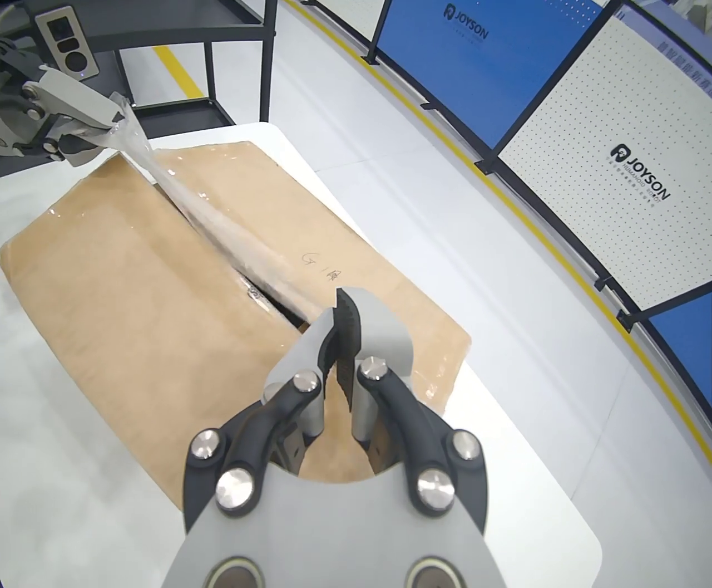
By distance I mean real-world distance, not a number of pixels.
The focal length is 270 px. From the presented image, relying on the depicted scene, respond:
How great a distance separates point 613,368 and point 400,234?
1.388 meters

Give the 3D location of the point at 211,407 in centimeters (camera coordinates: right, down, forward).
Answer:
(-8.3, 6.8, 17.0)

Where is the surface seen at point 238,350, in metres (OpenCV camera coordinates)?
(-0.071, 0.035, 0.181)

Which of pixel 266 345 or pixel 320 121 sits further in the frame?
pixel 320 121

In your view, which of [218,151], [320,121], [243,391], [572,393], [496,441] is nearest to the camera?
[243,391]

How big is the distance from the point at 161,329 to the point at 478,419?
0.410 metres

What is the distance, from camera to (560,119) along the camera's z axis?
55.76 inches

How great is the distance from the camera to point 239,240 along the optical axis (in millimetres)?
209

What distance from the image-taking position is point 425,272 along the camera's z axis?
1235mm

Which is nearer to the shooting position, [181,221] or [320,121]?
[181,221]

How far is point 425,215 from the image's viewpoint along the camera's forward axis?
1.404 m

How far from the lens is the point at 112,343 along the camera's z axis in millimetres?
172

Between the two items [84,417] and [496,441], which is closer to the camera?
[84,417]

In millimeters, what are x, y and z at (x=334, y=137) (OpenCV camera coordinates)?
(-64, -907, 1480)

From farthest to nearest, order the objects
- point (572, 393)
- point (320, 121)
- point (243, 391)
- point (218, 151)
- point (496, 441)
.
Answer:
point (320, 121)
point (572, 393)
point (496, 441)
point (218, 151)
point (243, 391)

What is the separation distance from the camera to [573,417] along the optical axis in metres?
1.161

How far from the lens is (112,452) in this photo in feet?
0.894

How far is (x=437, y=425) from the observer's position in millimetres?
75

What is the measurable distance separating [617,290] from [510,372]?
1.150 metres

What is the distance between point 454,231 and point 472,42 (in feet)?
4.220

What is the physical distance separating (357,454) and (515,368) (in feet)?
4.164

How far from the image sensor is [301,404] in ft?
0.257

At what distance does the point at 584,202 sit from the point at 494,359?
1.209m
